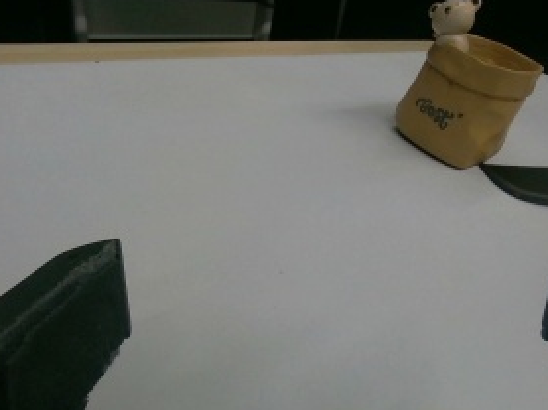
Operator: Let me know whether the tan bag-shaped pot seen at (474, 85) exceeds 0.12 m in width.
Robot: no
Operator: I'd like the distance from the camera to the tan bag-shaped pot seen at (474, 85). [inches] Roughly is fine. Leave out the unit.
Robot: 11
